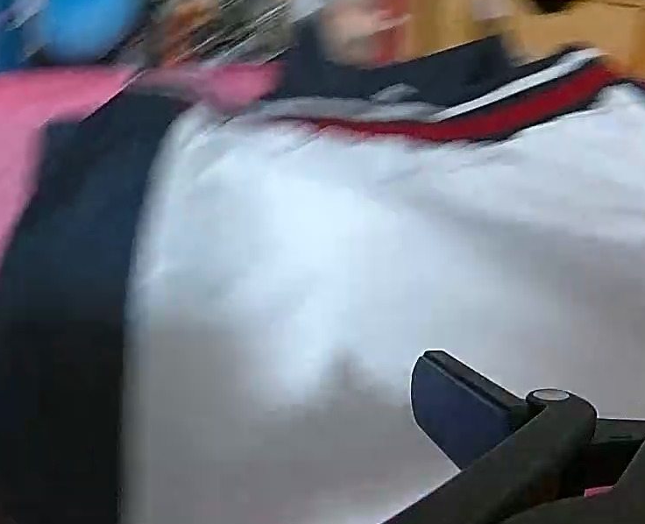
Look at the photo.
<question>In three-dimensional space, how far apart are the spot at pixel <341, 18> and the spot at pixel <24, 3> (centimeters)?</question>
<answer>25 centimeters</answer>
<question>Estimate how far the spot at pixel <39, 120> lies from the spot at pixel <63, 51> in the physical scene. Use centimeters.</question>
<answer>18 centimeters</answer>
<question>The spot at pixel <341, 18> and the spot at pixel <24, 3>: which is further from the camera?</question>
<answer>the spot at pixel <341, 18></answer>
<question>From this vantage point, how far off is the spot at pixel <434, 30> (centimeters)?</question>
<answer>51 centimeters</answer>
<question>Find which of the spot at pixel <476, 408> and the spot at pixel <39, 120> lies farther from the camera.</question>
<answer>the spot at pixel <39, 120></answer>
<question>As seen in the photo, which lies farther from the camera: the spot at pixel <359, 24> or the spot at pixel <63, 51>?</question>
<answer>the spot at pixel <359, 24></answer>
